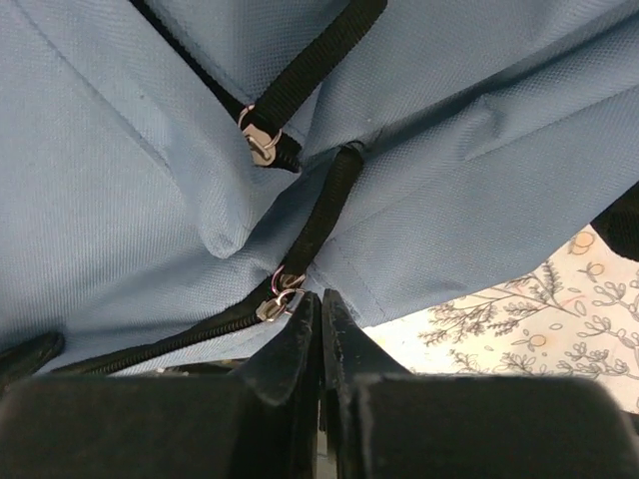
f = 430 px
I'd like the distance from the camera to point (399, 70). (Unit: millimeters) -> 155 millimeters
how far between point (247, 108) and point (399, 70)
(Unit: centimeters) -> 6 centimeters
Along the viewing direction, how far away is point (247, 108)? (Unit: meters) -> 0.14 meters
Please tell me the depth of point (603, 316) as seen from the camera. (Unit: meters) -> 0.23 meters
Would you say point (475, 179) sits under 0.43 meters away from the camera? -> yes
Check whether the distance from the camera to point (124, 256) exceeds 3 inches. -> yes
